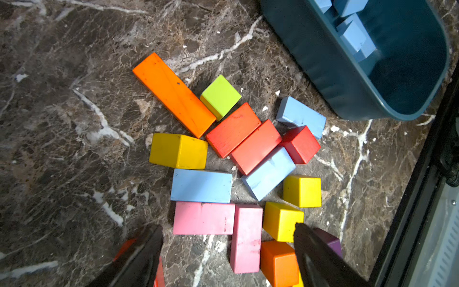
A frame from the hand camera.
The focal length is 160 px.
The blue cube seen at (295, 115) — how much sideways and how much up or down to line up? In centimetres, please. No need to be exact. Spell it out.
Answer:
right nine centimetres, up two centimetres
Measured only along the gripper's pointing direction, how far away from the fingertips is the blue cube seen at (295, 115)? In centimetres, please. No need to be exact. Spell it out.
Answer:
twelve centimetres
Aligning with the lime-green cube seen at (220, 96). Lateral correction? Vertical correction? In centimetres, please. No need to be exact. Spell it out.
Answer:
left zero centimetres, up five centimetres
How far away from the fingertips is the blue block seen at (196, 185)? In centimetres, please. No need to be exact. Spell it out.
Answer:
seven centimetres
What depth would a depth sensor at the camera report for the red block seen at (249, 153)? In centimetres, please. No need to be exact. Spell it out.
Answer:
eighteen centimetres
